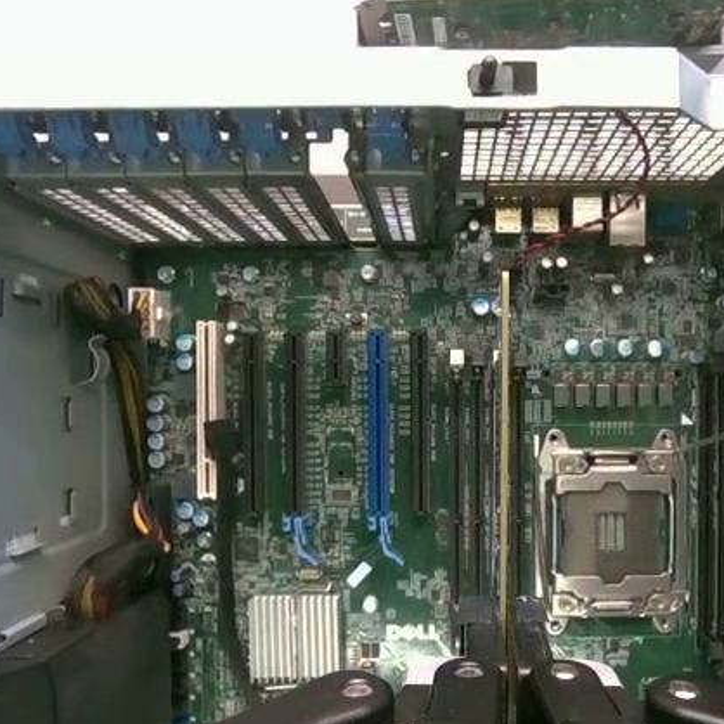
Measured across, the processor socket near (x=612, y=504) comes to 3 inches.
